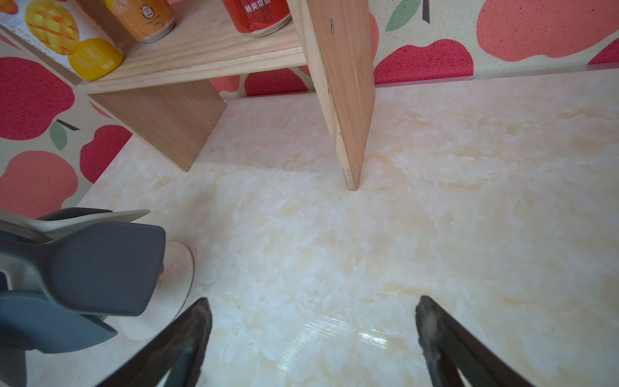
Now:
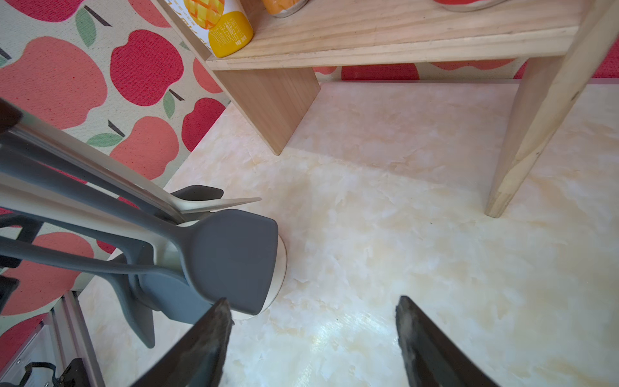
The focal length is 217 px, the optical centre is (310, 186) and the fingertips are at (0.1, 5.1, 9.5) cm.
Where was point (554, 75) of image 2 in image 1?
[312, 78]
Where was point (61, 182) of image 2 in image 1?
out of view
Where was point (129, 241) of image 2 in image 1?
out of view
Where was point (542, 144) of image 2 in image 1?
[337, 127]
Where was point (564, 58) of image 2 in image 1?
[308, 66]
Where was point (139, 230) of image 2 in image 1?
out of view
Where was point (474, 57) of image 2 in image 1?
[265, 68]
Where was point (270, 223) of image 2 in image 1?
[156, 230]
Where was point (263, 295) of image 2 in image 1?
[146, 296]
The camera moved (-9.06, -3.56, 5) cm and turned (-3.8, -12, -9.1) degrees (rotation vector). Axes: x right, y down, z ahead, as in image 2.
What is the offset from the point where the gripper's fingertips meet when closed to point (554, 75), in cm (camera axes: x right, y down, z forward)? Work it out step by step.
Match in image 1: (312, 78)
Lens distortion: small
With the camera's turn undone = (312, 78) rotated by (3.8, 12, 9.1) degrees = (379, 61)
Shift in x = 379 - 554 = -175 px
Pixels from centre = 379 - 310 = 69 px
Depth = (focal length * move right - pixels from centre * move ahead) / shift = (217 * (-9.06) - 69 * 5) / (-175) = (-1966.02 - 345) / (-175) = -2311.02 / (-175) = 13.2 cm
Right of the camera ≈ 14.9 cm
Down from the camera ≈ -6.3 cm
Offset = (right, down, depth) - fingertips = (14.9, -6.3, 13.2) - (0.1, 5.1, 9.5) = (14.8, -11.4, 3.7) cm
Would the fingertips close on that exact spot? no
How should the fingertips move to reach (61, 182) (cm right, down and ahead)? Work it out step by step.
Match in image 1: out of view, so can't triangulate
Depth by eye ≈ 14.7 cm
Right of the camera = (x - centre x) * depth / focal length = (61 - 310) * 14.7 / 217 = -16.9 cm
Down from the camera = (y - centre y) * depth / focal length = (182 - 186) * 14.7 / 217 = -0.3 cm
Offset = (right, down, depth) - fingertips = (-16.9, -0.3, 14.7) - (0.1, 5.1, 9.5) = (-17.0, -5.4, 5.2) cm
Would the fingertips close on that exact spot? no
